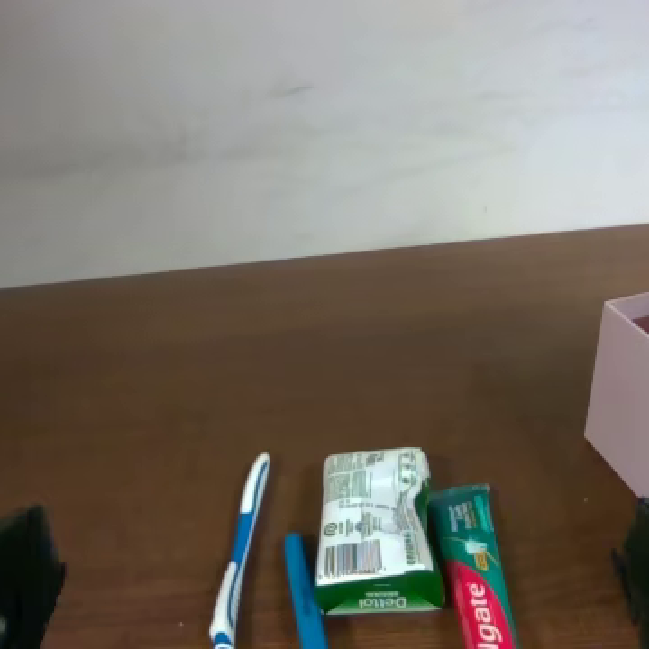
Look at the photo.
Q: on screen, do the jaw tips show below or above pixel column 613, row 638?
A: above
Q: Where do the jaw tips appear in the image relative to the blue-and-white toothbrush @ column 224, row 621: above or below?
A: above
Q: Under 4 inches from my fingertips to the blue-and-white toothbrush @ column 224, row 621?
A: nope
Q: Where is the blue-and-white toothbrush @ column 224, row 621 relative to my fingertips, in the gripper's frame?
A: left by 2.1 inches, down by 6.2 inches, forward by 4.0 inches
